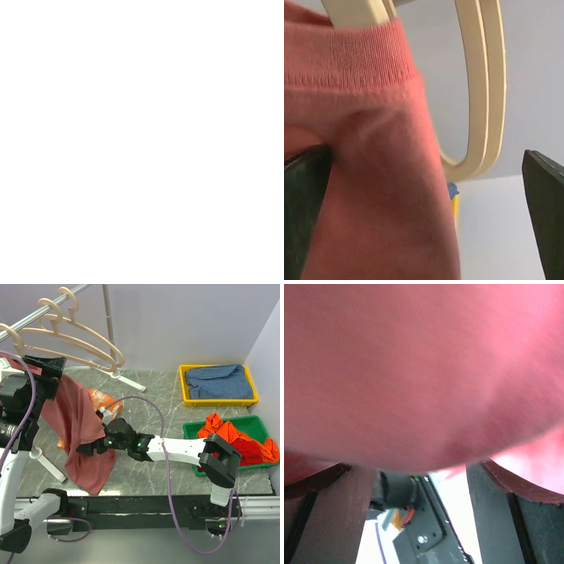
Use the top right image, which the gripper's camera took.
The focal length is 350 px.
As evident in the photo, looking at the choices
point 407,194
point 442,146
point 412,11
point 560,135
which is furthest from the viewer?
point 442,146

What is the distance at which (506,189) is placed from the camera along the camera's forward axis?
1056 mm

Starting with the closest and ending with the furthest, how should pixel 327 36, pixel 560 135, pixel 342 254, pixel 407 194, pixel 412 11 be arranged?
1. pixel 327 36
2. pixel 407 194
3. pixel 342 254
4. pixel 412 11
5. pixel 560 135

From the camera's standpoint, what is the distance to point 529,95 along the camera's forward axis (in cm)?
76.7

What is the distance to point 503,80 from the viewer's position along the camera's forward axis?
0.790 ft

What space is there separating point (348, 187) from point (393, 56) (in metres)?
0.063

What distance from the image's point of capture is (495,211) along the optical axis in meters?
1.036

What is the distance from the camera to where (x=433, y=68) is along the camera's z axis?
0.734 meters

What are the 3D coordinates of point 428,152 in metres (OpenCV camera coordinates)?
(0.002, 0.005, 0.134)

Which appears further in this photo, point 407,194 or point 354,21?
point 407,194

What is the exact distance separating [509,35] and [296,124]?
1.938 ft

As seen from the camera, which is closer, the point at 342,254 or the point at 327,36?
the point at 327,36

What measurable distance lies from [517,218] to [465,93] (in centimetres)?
42.7

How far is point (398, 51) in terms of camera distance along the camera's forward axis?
4.66 inches

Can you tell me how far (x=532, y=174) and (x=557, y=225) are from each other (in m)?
0.031

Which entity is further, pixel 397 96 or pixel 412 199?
pixel 412 199

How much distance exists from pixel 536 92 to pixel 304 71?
28.06 inches

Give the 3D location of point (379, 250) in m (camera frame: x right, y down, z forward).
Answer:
(-0.020, 0.050, 0.163)

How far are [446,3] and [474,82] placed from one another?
415 millimetres

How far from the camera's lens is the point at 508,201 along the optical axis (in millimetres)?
1035

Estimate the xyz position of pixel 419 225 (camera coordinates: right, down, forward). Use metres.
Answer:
(-0.002, 0.036, 0.151)

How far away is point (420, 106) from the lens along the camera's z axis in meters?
0.127

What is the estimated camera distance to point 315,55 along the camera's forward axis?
115 millimetres
